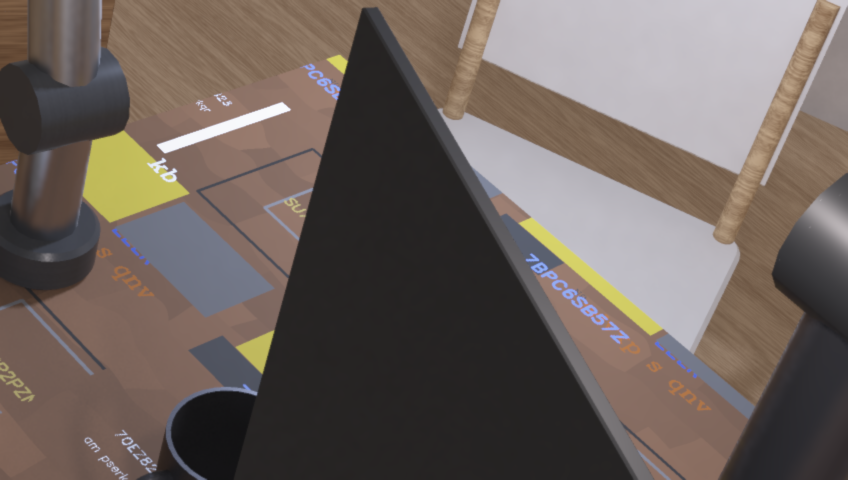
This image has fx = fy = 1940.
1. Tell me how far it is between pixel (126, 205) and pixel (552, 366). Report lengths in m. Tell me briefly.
The distance separating pixel (126, 205) and pixel (552, 366) is roughly 0.79 m.
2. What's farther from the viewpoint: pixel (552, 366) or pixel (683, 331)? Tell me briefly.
For pixel (552, 366) versus pixel (683, 331), the deeper object is pixel (683, 331).
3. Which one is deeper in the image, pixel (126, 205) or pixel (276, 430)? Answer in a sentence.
Of pixel (276, 430) and pixel (126, 205), the camera is farther from pixel (126, 205).
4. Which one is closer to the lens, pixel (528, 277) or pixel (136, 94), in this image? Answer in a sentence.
In this photo, of pixel (528, 277) and pixel (136, 94), the one closer to the camera is pixel (528, 277).
